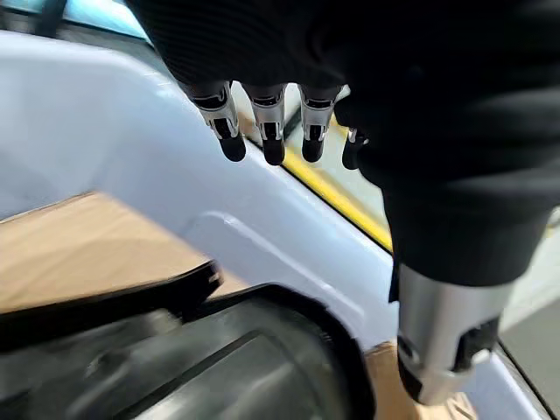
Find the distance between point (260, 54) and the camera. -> 65 millimetres
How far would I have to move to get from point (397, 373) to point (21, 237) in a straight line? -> 272 millimetres
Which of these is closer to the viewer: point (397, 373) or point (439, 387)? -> point (439, 387)
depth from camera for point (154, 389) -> 93 millimetres
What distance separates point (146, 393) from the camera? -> 91 millimetres
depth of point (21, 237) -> 143 millimetres
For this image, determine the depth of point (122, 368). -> 85 millimetres
